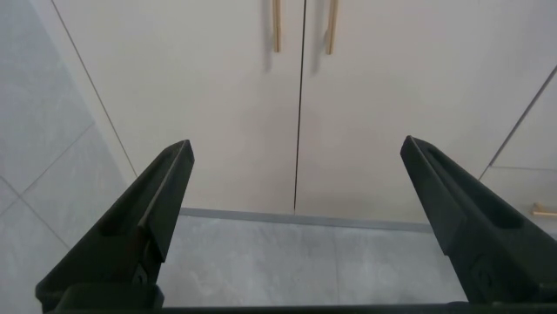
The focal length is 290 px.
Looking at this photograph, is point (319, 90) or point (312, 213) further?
point (312, 213)

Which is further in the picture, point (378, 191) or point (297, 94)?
point (378, 191)

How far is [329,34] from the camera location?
39.7 cm

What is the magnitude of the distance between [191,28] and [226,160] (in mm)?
276

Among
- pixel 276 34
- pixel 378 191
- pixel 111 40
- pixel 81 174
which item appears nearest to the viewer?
pixel 276 34

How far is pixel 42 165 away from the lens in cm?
47.5

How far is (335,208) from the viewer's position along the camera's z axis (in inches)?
27.43

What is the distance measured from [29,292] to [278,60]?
568 mm

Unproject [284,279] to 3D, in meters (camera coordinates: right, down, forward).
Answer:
(0.022, 0.295, 0.713)

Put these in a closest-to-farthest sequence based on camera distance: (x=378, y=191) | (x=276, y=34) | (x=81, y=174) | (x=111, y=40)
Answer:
(x=276, y=34)
(x=111, y=40)
(x=81, y=174)
(x=378, y=191)

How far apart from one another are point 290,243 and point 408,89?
0.51 metres

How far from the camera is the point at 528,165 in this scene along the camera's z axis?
0.56m

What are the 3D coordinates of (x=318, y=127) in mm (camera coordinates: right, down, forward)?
(81, -68, 539)

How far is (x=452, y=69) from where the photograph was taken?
0.43 meters

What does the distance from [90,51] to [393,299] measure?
0.83 meters

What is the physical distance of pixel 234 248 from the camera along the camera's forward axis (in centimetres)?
78.0

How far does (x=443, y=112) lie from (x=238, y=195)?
18.66 inches

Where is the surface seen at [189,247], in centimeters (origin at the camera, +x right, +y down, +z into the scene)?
(-24.2, 23.4, 78.3)

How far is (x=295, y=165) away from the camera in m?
0.61

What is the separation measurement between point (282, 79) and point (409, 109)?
231 mm

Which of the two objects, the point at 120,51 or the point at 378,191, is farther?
the point at 378,191

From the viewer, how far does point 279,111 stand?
20.52 inches

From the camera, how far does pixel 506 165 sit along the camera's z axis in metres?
0.56
